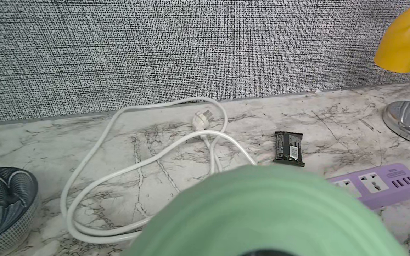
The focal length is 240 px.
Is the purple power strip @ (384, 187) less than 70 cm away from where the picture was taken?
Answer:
Yes
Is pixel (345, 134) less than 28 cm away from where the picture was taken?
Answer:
No
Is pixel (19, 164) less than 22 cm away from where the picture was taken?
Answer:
No
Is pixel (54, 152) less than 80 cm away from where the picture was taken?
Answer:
Yes
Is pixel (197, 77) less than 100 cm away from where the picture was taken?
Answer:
Yes
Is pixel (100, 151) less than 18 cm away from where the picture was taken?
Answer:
No
